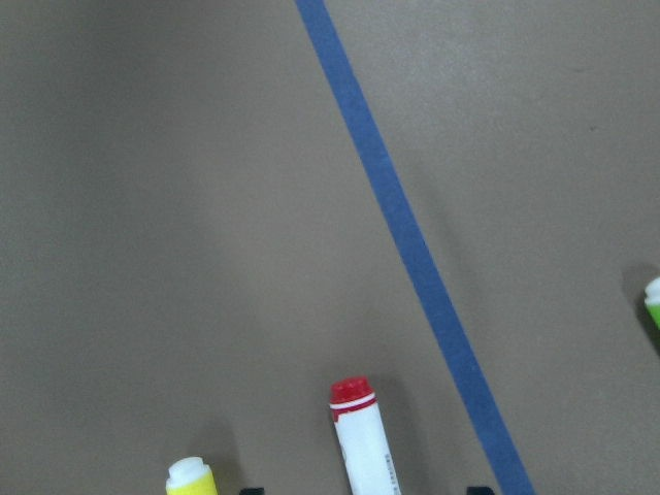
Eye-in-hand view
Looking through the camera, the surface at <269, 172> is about 17.8 centimetres away.
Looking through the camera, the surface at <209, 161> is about 18.0 centimetres away.
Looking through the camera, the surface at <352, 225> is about 17.3 centimetres away.
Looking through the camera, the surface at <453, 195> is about 17.0 centimetres away.
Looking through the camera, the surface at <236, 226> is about 17.7 centimetres away.
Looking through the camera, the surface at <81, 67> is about 19.0 centimetres away.
